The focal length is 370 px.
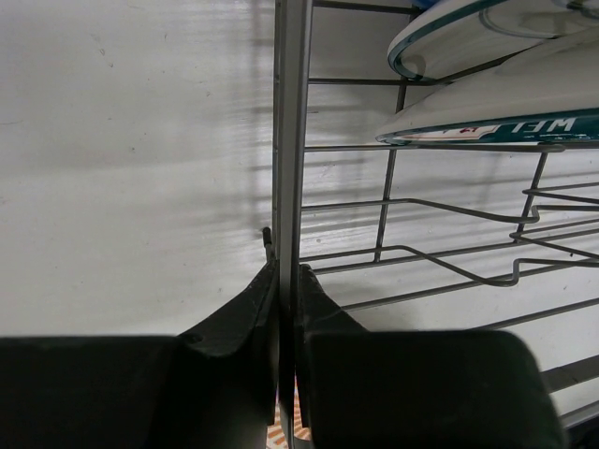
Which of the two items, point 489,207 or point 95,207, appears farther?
point 489,207

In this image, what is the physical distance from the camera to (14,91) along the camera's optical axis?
14.4cm

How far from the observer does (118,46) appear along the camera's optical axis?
0.149 meters

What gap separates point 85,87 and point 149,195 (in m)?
0.053

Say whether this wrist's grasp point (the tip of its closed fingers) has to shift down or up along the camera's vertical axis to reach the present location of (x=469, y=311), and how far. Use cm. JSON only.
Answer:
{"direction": "down", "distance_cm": 5.4}

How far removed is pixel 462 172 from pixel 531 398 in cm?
23.2

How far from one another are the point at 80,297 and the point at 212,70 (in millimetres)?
136

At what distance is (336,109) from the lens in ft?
0.624

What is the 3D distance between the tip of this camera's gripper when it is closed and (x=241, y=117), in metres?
0.080

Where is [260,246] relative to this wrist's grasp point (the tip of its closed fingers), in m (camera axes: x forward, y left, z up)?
(0.065, 0.018, 0.006)

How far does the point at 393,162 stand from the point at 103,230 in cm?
16.2

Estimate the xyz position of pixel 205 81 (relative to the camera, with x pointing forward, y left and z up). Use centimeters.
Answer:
(16.5, 4.4, 6.7)

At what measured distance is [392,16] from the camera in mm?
176

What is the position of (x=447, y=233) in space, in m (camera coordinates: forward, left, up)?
(0.261, -0.104, -0.003)

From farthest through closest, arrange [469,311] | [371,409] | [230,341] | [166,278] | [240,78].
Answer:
[469,311] → [166,278] → [240,78] → [230,341] → [371,409]

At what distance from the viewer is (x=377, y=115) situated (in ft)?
0.653

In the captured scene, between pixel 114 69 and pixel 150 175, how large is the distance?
0.156 feet

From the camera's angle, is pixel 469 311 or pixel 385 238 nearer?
pixel 385 238

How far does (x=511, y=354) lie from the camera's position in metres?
0.032

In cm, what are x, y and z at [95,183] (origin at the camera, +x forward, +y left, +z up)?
(17.0, 9.6, 2.1)

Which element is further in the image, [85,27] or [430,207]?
[430,207]

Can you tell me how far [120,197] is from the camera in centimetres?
17.6

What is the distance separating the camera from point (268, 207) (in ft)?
0.672

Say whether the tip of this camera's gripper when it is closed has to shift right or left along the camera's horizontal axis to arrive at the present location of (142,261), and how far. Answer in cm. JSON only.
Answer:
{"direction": "left", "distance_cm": 7.9}

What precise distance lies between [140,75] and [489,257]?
270mm

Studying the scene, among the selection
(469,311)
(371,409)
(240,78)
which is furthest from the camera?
(469,311)

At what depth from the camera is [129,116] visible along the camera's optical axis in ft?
0.530
